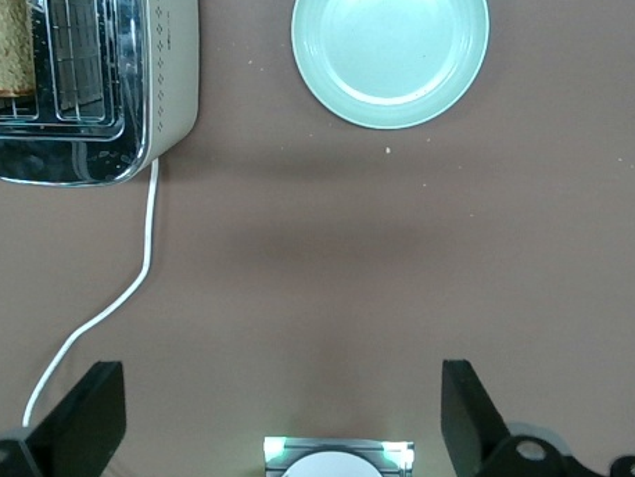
How far sideways must you move the gripper to be aligned with the toaster at <81, 11>?
A) left 18.0 centimeters
B) right 18.0 centimeters
Answer: A
How far ahead of the fingertips, along the approach axis, is the toaster at <81, 11>?
A) 27.6 centimeters
B) 16.6 centimeters
C) 45.9 centimeters
D) 10.0 centimeters
Answer: A
on the wrist cam picture how far up or down is the toaster at <81, 11> from where the fingers aim
A) down 16.3 centimeters
B) up 16.3 centimeters
Answer: B
